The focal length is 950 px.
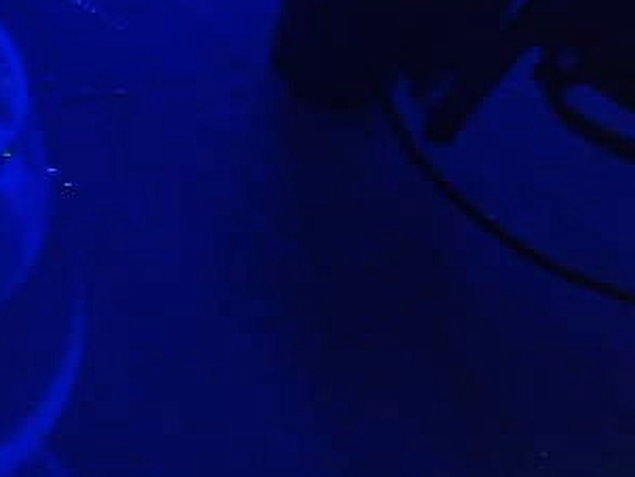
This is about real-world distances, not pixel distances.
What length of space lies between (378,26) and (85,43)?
0.145m

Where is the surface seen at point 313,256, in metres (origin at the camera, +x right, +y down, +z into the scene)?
(-0.002, 0.007, 0.409)

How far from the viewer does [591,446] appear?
38.8 centimetres

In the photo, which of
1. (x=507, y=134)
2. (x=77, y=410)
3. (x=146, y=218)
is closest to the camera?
(x=77, y=410)

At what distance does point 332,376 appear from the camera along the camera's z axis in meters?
0.381

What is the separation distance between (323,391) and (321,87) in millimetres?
145

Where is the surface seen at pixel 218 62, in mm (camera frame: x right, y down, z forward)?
(-48, -86, 458)

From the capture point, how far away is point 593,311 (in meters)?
0.422

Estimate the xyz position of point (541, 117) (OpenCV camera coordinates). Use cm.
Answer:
(10.8, -6.0, 47.9)

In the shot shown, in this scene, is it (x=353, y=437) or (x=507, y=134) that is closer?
(x=353, y=437)

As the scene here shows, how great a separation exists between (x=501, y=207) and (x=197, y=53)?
160mm

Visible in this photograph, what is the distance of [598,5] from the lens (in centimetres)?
33.3

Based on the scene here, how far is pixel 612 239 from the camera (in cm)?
44.6

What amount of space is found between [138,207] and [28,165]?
0.252 meters

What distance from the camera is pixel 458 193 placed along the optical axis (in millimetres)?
443

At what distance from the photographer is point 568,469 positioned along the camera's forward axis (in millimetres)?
381

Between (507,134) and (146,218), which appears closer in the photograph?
(146,218)

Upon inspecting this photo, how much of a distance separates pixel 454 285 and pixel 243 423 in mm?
111

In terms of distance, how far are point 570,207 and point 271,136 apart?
139 millimetres

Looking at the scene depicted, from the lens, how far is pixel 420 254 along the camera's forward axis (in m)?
0.421

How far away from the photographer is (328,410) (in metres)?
0.373

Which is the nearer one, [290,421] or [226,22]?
[290,421]

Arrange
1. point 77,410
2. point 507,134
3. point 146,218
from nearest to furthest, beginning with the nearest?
1. point 77,410
2. point 146,218
3. point 507,134
